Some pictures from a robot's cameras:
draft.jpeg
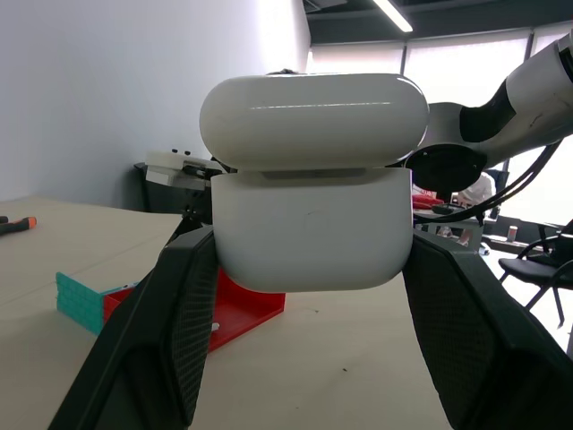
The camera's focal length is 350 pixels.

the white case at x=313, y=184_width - 28 millimeters
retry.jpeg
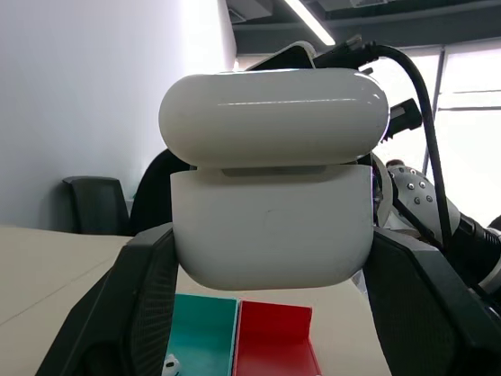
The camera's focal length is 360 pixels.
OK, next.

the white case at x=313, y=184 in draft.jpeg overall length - 50 millimeters
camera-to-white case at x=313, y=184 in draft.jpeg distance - 86 millimeters
